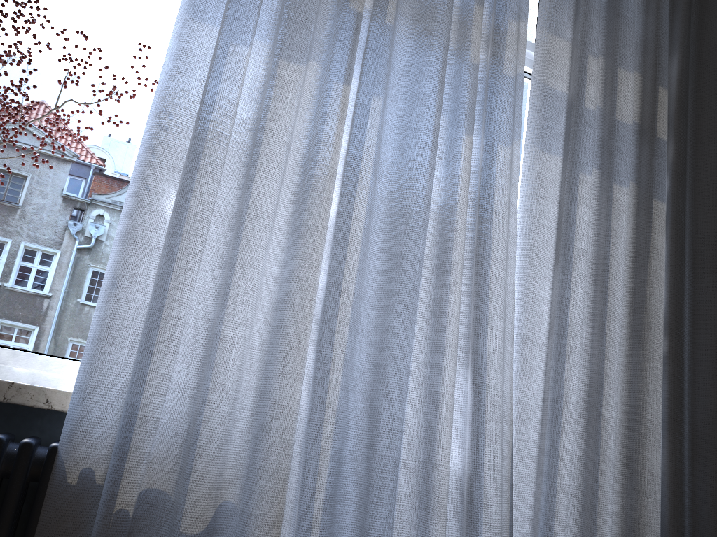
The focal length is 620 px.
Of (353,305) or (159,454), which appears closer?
(159,454)

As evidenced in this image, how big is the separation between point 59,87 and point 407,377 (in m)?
1.13

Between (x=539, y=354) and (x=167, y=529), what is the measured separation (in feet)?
2.92

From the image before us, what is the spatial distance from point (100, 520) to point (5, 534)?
0.16m

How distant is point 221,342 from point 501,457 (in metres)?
0.64

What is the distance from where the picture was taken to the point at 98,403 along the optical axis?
1092mm

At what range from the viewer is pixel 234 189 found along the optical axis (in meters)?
1.27

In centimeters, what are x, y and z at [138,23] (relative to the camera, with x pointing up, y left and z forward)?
(68, 59, 166)

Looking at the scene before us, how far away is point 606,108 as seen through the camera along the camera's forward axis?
1699 millimetres

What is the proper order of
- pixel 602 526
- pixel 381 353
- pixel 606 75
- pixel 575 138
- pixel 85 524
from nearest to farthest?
pixel 85 524, pixel 381 353, pixel 602 526, pixel 575 138, pixel 606 75

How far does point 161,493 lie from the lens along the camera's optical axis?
111 centimetres

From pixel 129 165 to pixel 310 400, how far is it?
81 centimetres

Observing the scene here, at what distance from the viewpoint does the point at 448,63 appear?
4.98ft

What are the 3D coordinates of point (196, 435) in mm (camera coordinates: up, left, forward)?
(-282, 290, 1112)

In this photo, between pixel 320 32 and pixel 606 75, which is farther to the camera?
pixel 606 75

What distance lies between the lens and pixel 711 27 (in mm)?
1929

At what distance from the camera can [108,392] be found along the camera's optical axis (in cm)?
110

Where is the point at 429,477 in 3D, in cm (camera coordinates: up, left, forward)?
(-40, -14, 123)

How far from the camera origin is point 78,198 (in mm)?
1520

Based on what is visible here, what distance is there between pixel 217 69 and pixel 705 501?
1.55 metres

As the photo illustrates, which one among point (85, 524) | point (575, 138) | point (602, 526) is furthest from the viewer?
point (575, 138)

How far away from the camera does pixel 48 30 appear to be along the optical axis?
1569mm

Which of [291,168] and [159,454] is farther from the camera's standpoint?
[291,168]
